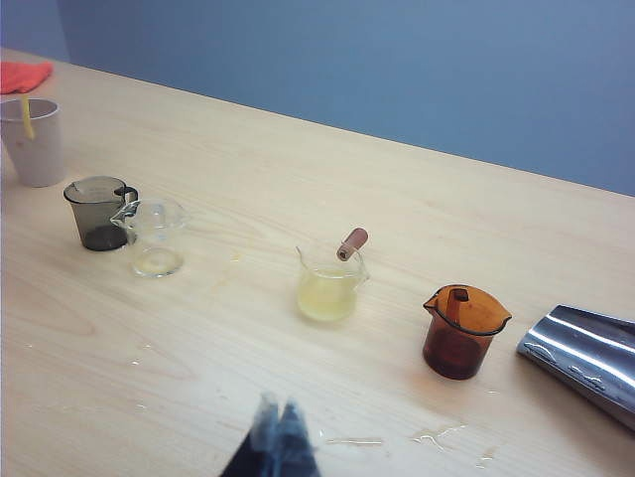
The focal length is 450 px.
Depth reading at the spot at (619, 456)?
Answer: 34.1 centimeters
Which is nearer to us in this shot, the spot at (224, 264) or the spot at (223, 445)?
Answer: the spot at (223, 445)
For this image, is the camera closer to the spot at (560, 170) or not, when compared with the spot at (105, 324)? Return a boolean.
Answer: false
